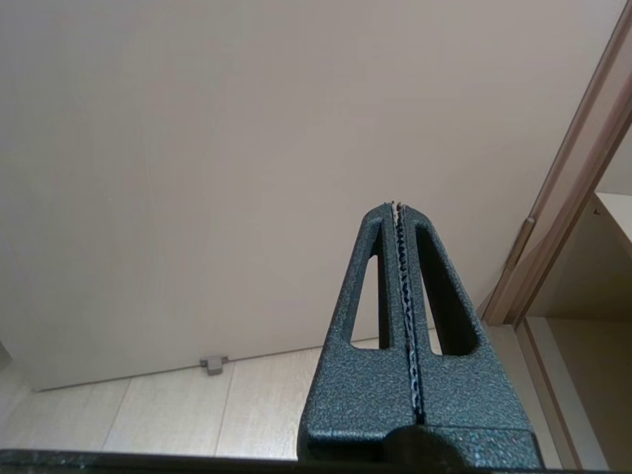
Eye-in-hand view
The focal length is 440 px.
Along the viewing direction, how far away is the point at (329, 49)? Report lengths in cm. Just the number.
52.7
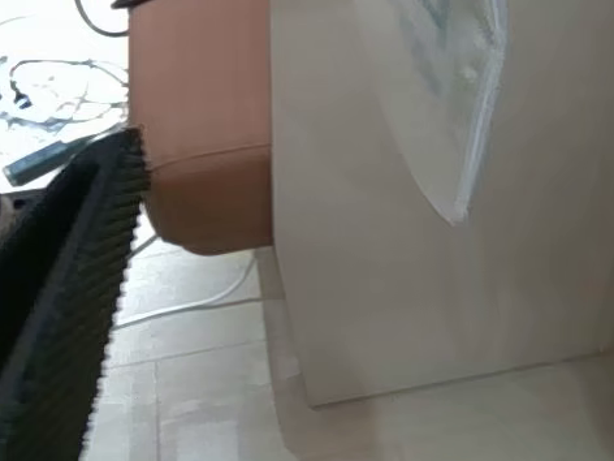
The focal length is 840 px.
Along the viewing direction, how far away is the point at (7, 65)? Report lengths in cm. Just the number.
157.8
